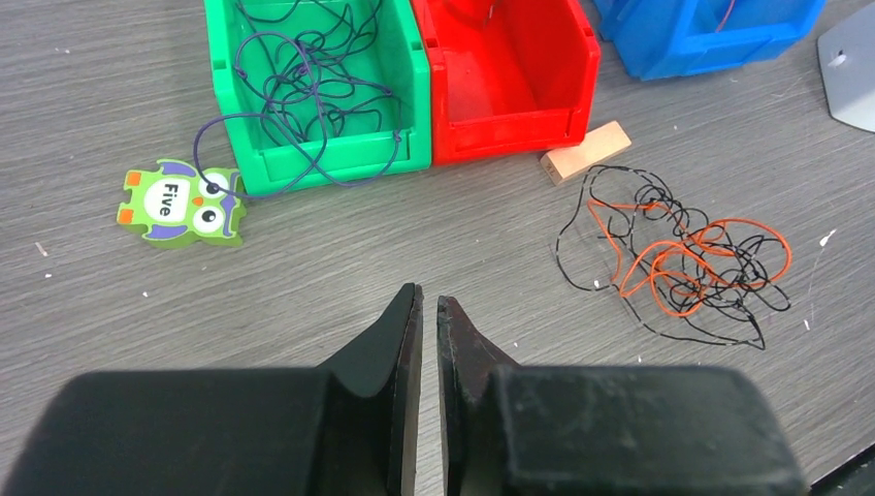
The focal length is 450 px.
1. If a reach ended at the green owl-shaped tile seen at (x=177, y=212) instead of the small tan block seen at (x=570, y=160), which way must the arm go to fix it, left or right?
Right
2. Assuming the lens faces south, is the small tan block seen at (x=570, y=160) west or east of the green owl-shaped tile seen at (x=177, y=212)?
West
